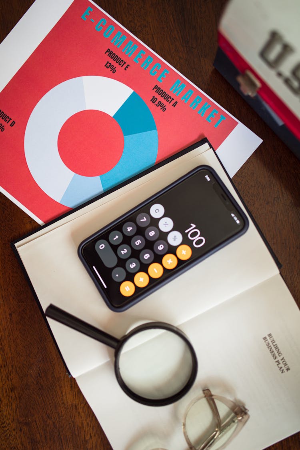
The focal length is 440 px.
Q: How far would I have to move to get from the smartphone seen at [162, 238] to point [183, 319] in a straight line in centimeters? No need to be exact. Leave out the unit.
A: 8
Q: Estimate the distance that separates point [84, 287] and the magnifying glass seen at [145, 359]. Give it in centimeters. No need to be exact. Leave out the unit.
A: 9
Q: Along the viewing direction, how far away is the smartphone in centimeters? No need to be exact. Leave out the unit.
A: 40
